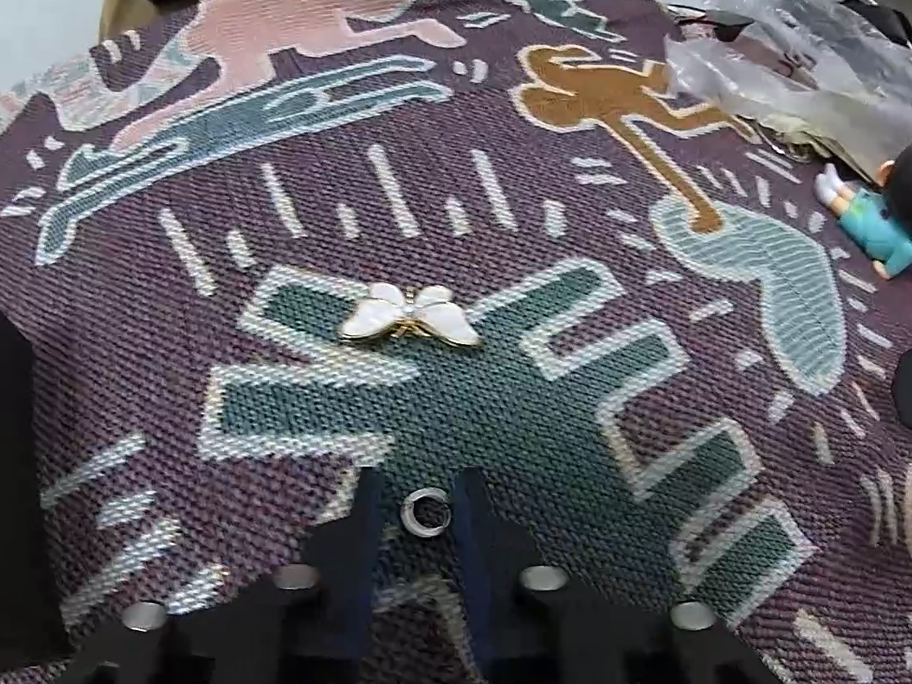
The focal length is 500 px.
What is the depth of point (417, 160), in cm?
20.7
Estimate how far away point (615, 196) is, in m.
0.201
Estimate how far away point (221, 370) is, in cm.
14.8
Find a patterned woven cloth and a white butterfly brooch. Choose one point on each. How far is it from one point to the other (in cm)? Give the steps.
Patterned woven cloth: pixel (180, 206), depth: about 19.0 cm
White butterfly brooch: pixel (386, 312), depth: about 15.3 cm
Offset across the image: about 10.5 cm
Depth offset = 19.0 - 15.3 = 3.7 cm
Straight-line distance = sqrt(offset across the image^2 + depth offset^2) = sqrt(10.5^2 + 3.7^2) = 11.1 cm
